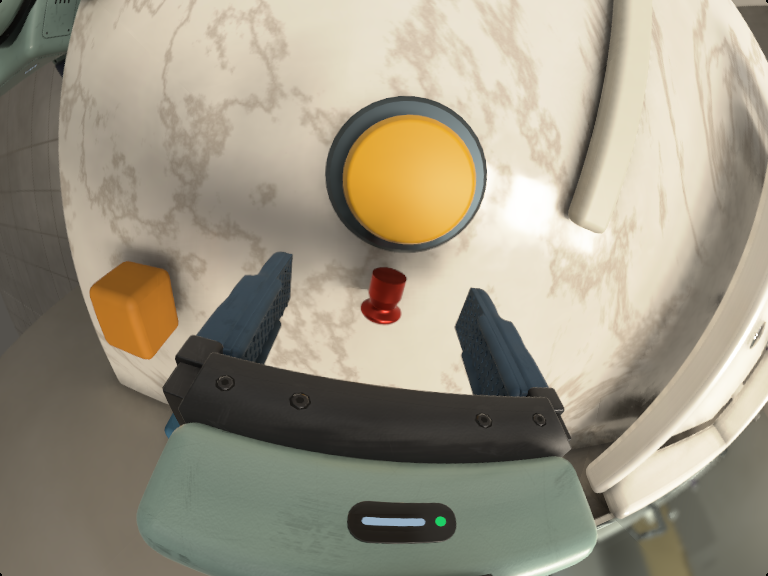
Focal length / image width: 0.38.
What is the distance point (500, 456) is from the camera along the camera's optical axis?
0.174 feet

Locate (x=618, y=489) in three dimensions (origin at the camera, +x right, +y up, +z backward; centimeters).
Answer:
(32.9, -28.3, -23.6)

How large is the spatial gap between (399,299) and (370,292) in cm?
1.9

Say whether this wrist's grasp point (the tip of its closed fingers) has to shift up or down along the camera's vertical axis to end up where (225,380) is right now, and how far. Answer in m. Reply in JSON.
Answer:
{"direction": "down", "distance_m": 0.018}

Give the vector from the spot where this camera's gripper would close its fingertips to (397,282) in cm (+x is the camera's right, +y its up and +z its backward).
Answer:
(1.1, 0.6, -2.0)

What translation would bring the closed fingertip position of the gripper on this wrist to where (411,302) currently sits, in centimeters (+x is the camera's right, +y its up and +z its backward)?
(2.4, -0.9, -7.1)

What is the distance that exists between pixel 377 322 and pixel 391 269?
0.036 m

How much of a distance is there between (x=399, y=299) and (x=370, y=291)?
0.062ft

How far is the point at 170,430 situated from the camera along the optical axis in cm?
22.8

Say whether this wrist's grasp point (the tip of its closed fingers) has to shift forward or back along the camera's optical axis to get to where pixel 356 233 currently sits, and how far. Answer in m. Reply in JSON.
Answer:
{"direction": "forward", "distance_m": 0.040}

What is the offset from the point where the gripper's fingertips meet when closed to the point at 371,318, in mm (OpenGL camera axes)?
(-5, -17, -27)

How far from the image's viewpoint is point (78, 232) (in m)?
0.183

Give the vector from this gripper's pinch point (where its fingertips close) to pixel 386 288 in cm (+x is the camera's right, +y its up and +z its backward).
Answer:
(0.4, 0.2, -1.8)

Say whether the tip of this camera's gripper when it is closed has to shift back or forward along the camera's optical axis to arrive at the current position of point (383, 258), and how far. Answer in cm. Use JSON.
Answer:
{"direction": "forward", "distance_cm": 5.3}

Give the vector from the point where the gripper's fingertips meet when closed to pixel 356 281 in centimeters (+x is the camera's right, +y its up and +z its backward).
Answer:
(-1.8, 0.8, -6.2)

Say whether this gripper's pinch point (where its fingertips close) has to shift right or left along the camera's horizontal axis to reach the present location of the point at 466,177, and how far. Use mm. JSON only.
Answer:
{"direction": "right", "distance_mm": 49}

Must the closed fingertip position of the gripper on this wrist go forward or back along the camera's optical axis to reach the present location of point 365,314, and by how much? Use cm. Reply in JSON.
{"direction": "forward", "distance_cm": 2.9}

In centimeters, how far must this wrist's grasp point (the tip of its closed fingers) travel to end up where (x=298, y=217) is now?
8.5

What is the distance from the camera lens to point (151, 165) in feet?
0.533

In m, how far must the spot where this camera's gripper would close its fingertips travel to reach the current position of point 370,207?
0.049
